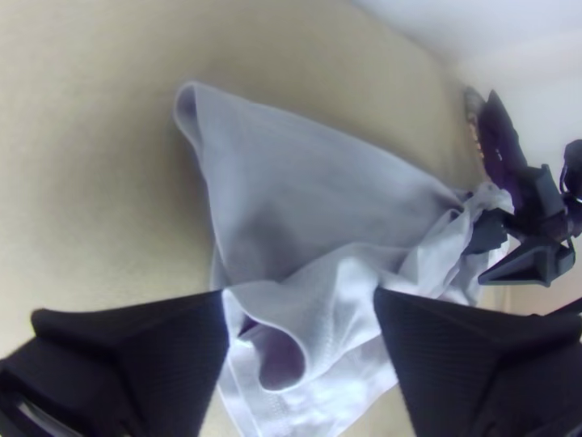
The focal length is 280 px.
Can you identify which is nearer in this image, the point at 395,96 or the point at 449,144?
the point at 395,96

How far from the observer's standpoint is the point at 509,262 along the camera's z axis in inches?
8.12

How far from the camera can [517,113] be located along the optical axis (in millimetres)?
808

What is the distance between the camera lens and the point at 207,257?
124 mm

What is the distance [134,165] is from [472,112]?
0.658 m

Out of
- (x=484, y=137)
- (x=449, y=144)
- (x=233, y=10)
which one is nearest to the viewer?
(x=233, y=10)

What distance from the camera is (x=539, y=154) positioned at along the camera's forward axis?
0.826 meters

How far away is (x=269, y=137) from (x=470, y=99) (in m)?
0.641

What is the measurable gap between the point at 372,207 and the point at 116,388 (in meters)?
0.180

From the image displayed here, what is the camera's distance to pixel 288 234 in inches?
5.59

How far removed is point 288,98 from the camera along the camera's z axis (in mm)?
169

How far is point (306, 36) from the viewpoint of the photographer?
7.51 inches

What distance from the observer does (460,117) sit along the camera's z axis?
469 mm

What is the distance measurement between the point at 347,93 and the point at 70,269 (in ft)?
0.727

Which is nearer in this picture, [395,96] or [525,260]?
[525,260]

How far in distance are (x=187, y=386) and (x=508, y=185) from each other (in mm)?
748

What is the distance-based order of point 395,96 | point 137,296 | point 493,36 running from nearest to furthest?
point 137,296 < point 395,96 < point 493,36

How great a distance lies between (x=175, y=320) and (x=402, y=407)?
0.259 metres

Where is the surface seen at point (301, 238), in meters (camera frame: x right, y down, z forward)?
(0.005, 0.010, 0.145)

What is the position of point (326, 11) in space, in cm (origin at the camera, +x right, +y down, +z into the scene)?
(3.1, -20.2, 21.6)

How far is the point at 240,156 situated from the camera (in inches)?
5.05

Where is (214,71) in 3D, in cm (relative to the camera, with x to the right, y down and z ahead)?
(-4.3, -8.2, 13.6)

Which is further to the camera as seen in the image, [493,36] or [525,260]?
[493,36]
